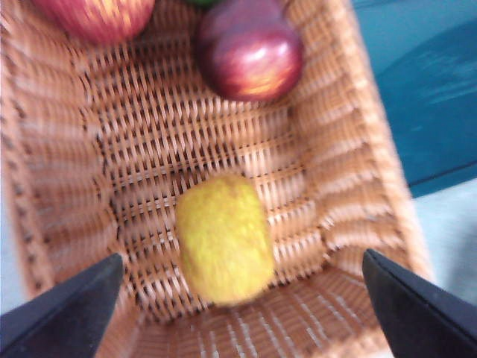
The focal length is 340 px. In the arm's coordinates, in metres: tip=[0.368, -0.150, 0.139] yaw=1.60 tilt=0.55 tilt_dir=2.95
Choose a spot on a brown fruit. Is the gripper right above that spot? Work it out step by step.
Brown fruit: at (222, 237)
Where the gripper would land: (233, 255)
Error right in the picture ≈ -0.006 m
Error up in the picture ≈ 0.009 m
Picture right, in the arm's axes = (cos(yaw), sin(yaw)) = (cos(1.60), sin(1.60)) = (-0.029, 1.000)
Picture up, in the arm's axes = (-sin(yaw), cos(yaw)) = (-1.000, -0.029)
Move = error right · picture right + error up · picture up = -0.006 · (-0.029, 1.000) + 0.009 · (-1.000, -0.029) = (-0.009, -0.006) m
New position = tip + move = (0.368, -0.150) + (-0.009, -0.006) = (0.359, -0.156) m
Length of the move = √((-0.009)² + (-0.006)²) = 0.011 m
Lined up (within 0.02 m)? 0.011 < 0.02, so yes
